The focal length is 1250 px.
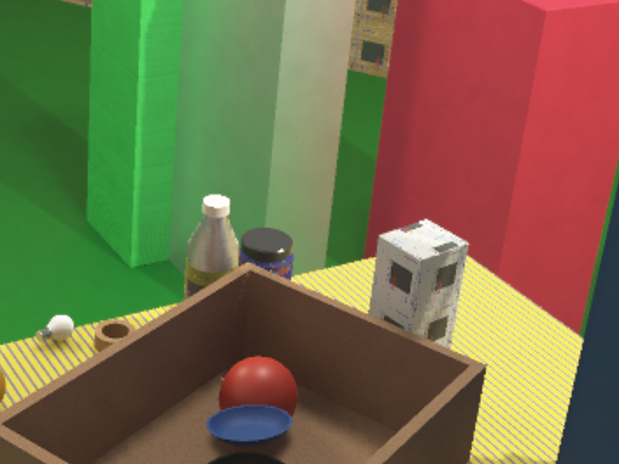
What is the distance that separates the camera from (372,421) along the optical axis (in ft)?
4.498

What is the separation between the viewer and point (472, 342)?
5.042 ft

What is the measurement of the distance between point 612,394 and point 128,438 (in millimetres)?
534

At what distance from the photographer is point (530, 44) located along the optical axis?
8.838 ft

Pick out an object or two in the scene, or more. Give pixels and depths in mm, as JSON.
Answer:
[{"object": "bowl", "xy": [249, 424], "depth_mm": 1260}]

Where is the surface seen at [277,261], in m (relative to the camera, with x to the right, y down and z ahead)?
(-0.038, 0.035, 1.488)

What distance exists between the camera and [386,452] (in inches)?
44.67

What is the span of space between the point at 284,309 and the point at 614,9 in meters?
1.629

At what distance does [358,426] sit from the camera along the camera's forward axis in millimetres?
1360

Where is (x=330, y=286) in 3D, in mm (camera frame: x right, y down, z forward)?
(27, 70, 1621)

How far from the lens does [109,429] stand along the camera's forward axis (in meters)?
1.267

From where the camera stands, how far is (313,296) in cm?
136.0

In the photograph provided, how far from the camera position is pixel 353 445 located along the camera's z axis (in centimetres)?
133.0
